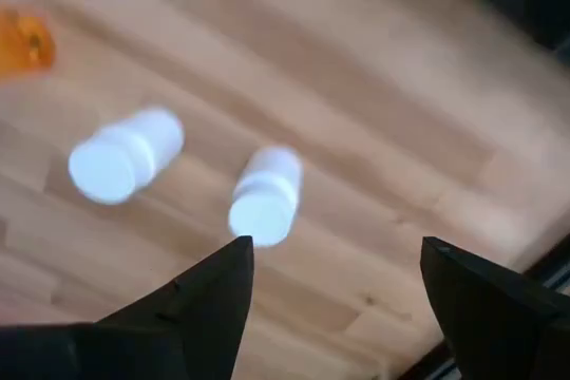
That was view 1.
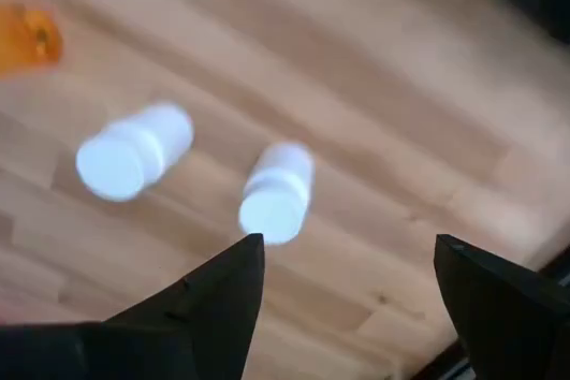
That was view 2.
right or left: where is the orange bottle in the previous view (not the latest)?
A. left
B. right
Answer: A
